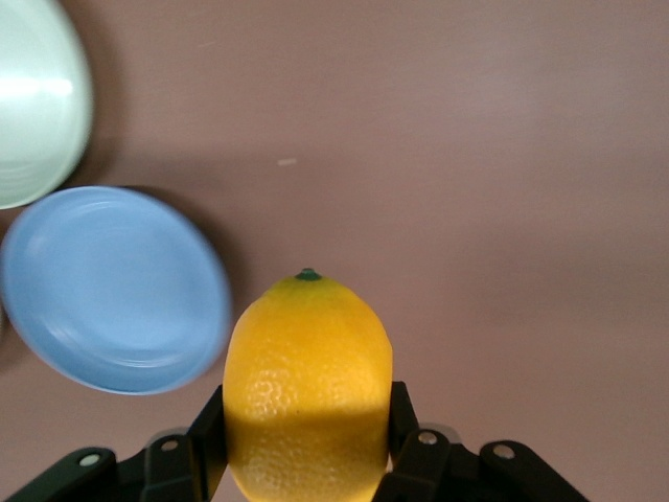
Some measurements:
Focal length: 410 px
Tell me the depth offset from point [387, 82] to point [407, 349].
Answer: 7.1 centimeters
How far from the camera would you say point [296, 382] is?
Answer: 12.1 centimeters
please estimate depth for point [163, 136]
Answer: 32.8 centimeters
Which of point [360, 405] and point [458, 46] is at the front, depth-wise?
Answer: point [360, 405]
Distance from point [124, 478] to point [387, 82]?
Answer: 29.6 centimeters
